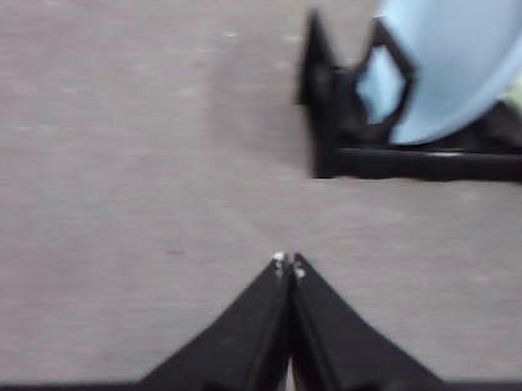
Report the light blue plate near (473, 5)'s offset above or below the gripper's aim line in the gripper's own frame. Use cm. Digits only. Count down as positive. -3.2
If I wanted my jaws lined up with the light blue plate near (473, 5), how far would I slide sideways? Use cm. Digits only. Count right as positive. 12.7
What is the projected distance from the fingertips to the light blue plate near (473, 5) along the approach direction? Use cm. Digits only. 29.0
